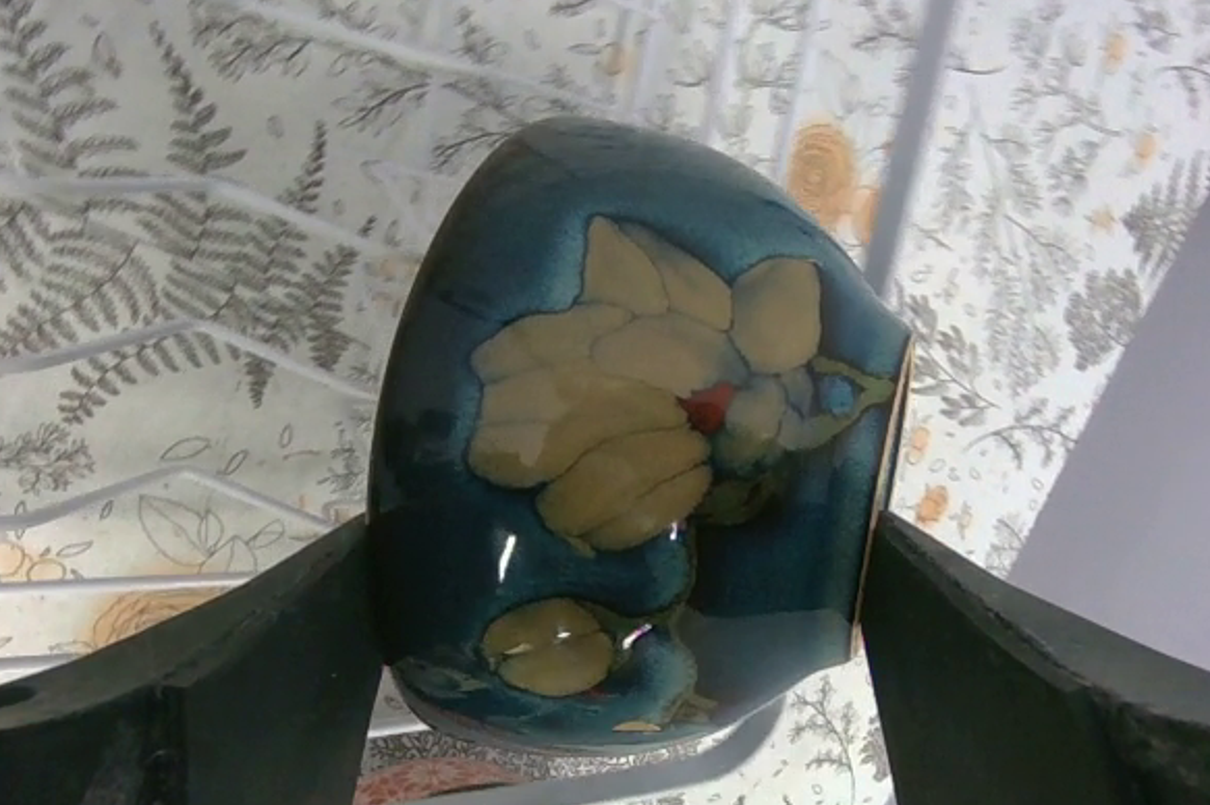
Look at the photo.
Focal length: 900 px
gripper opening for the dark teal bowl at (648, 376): 0.073 metres
